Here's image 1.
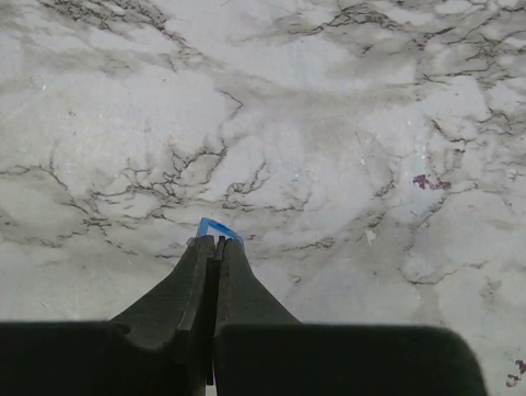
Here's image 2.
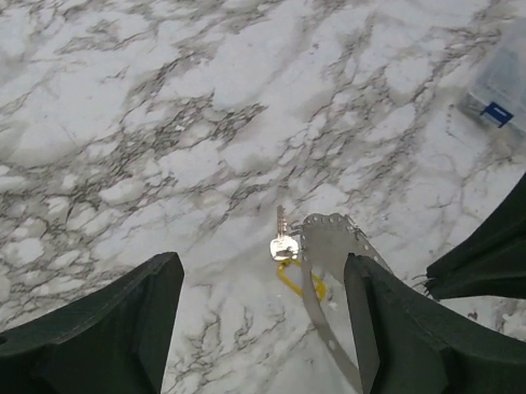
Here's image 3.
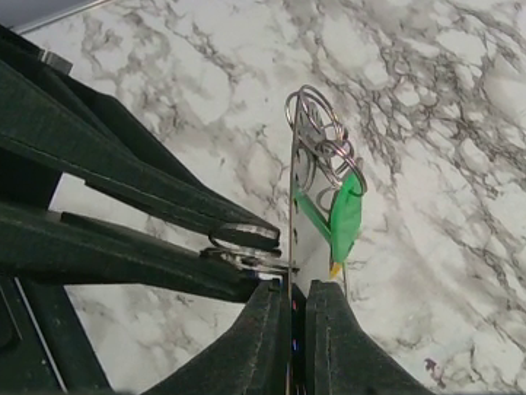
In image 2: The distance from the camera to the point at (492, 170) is 44 cm.
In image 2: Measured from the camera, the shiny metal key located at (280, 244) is 38 cm away.
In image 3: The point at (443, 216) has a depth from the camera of 49 cm.
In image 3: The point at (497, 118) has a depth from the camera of 54 cm.
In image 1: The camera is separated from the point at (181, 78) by 24 cm.
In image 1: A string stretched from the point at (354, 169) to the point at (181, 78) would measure 11 cm.
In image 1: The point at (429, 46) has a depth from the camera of 27 cm.
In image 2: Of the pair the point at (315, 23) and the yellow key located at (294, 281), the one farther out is the point at (315, 23).
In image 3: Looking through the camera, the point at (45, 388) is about 44 cm away.
